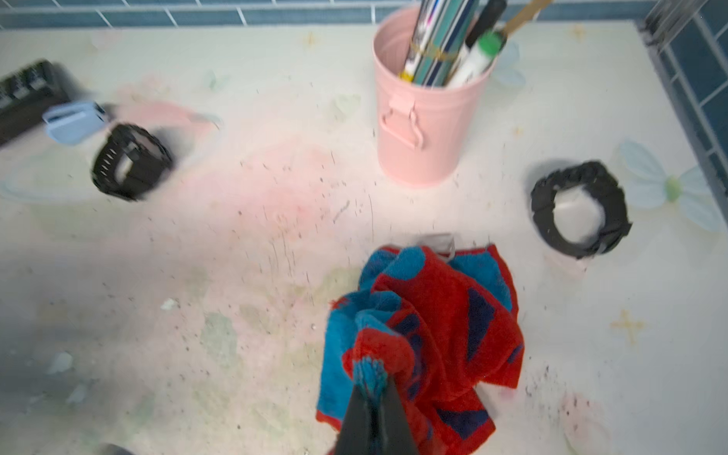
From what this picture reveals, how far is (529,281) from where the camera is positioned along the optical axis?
249mm

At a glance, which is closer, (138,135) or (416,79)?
(416,79)

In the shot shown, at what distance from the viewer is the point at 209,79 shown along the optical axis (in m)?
0.405

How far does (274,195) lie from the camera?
309 mm

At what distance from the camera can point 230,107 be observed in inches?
14.79

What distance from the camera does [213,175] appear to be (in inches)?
12.88

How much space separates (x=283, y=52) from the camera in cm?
42.1

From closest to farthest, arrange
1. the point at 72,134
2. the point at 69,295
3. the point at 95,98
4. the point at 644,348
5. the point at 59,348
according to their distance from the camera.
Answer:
1. the point at 644,348
2. the point at 59,348
3. the point at 69,295
4. the point at 72,134
5. the point at 95,98

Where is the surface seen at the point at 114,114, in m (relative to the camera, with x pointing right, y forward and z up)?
(-0.356, 0.382, 0.149)

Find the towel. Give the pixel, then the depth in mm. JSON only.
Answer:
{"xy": [435, 308], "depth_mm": 187}

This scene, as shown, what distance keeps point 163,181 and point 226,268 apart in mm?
149

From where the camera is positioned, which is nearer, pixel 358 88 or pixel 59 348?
pixel 59 348

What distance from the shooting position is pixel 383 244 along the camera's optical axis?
10.79 inches

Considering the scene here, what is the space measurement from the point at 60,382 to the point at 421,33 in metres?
0.429

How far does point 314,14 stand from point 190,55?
0.210 meters

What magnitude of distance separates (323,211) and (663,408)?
0.338m

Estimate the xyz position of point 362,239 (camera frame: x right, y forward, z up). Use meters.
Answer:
(-0.001, 0.278, -0.013)

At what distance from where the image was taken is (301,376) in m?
0.228
